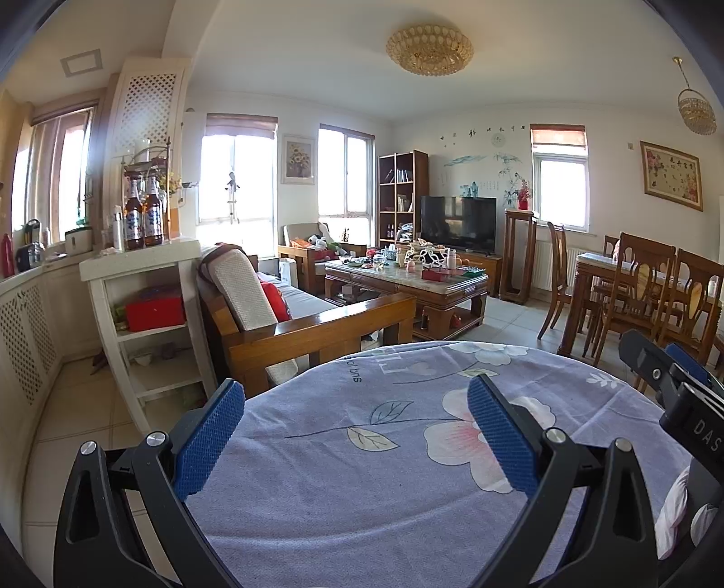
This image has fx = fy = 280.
Query: Distance, the purple floral cloth at (362, 475) to the wooden sofa at (316, 325), in millimetres?
Result: 721 millimeters
Query: Compare the depth of the cluttered coffee table at (406, 277) and the wooden sofa at (316, 325); which is closer to the camera?
Result: the wooden sofa
Query: What depth would a depth sensor at the camera report for the purple floral cloth at (362, 475), in millimetres?
Result: 201 millimeters
Query: How far is the cluttered coffee table at (406, 277) from the spot at pixel (324, 380), in millimetres?
Result: 1790 millimeters
Query: Which is the more faraway one, the spot at pixel (324, 380) or the spot at pixel (188, 144)?
Result: the spot at pixel (188, 144)
Query: What depth does the camera see the spot at pixel (318, 181) at, in millimetres?
Result: 3639 millimeters
